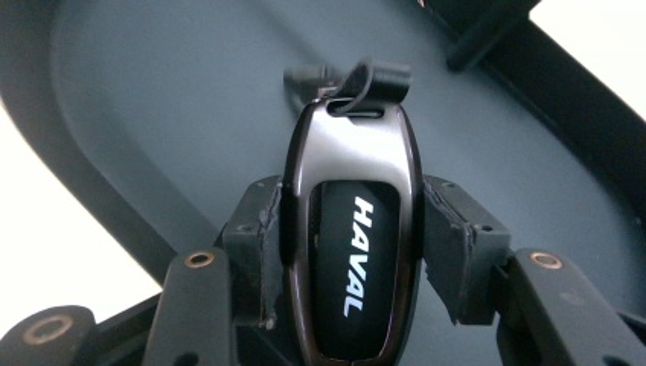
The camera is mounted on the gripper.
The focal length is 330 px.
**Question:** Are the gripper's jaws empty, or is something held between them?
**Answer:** Something is held between them

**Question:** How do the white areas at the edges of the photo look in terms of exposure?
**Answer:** Very bright and overexposed

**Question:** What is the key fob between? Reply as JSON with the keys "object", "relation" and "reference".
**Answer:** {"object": "key fob", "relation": "between", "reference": "gripper jaws"}

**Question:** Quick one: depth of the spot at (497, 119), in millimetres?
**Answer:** 142 mm

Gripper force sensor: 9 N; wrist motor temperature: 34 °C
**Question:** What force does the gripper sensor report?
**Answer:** The gripper force sensor reports 9 N.

